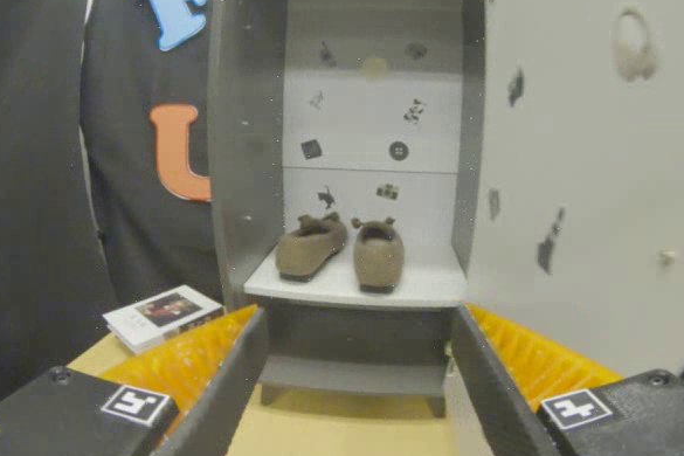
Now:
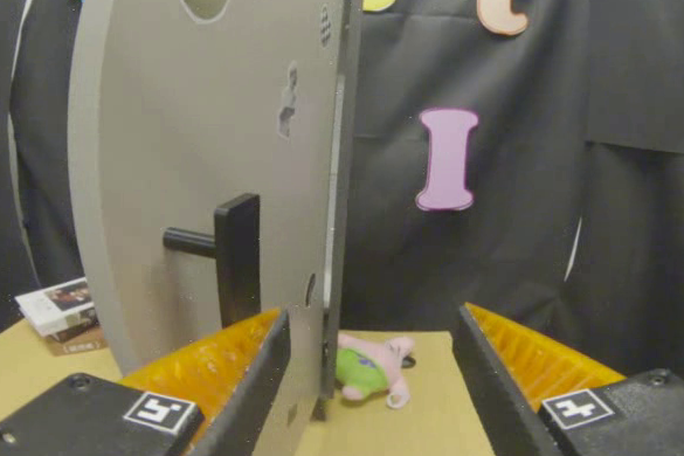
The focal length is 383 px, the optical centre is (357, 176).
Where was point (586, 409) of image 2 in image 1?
on the gripper
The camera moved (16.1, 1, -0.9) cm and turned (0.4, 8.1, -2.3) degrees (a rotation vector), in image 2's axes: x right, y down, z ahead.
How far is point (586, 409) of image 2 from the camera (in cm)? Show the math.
In image 1: it moves with the camera, so can't triangulate
Depth by eye ~ 6.6 cm
